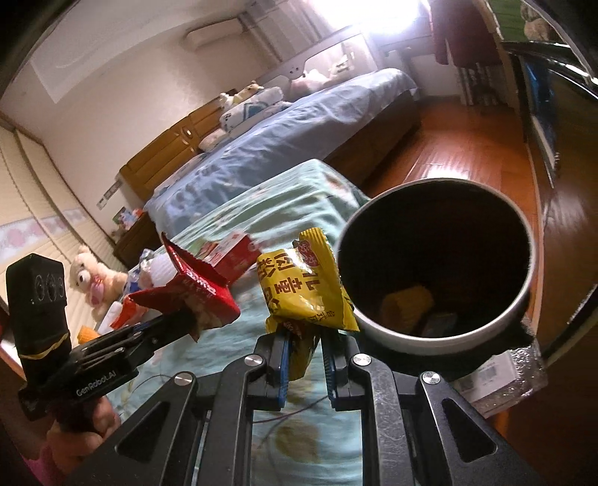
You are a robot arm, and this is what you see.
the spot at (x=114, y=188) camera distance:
176.0 centimetres.
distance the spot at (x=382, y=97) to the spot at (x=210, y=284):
135.0 centimetres.
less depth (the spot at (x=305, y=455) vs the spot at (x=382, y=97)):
The spot at (x=305, y=455).
